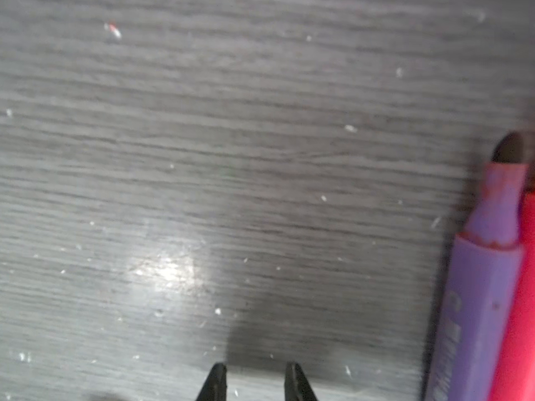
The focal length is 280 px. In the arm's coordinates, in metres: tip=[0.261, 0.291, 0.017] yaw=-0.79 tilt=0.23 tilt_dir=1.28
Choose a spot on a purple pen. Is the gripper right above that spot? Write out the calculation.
Purple pen: at (488, 250)
Spot straight below the gripper: (265, 365)
Error right in the image ≈ 0.057 m
Error up in the image ≈ 0.049 m
Image right, in the arm's axes = (cos(yaw), sin(yaw)) = (cos(-0.79), sin(-0.79)) = (0.704, -0.710)
Image up, in the arm's axes = (-sin(yaw), cos(yaw)) = (0.710, 0.704)
Move = error right * image right + error up * image up = 0.057 * (0.704, -0.710) + 0.049 * (0.710, 0.704) = (0.075, -0.006) m
New position = tip + move = (0.261, 0.291) + (0.075, -0.006) = (0.336, 0.285) m
Length of the move = sqrt(0.075^2 + (-0.006)^2) = 0.075 m
Lined up (within 0.02 m)? 0.075 >= 0.02, so no
